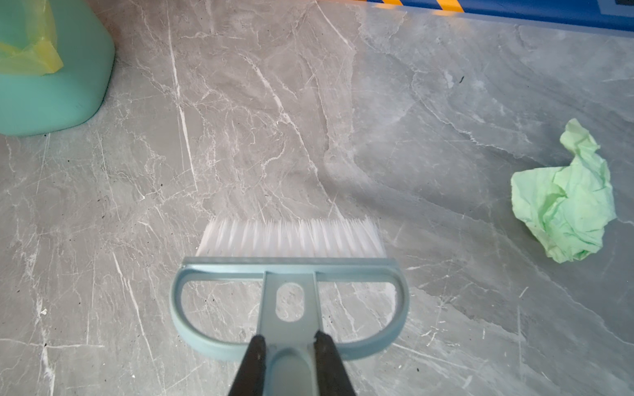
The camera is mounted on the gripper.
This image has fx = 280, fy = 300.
The camera's distance to the spot at (x=60, y=32) is greater than its distance to the spot at (x=349, y=353) by 201 millimetres.
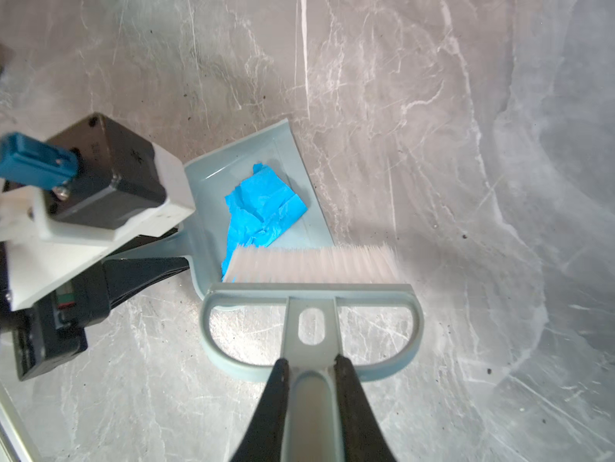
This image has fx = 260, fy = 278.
The camera's distance to the spot at (x=518, y=397) is greater than its distance to the spot at (x=5, y=202) by 54 millimetres.
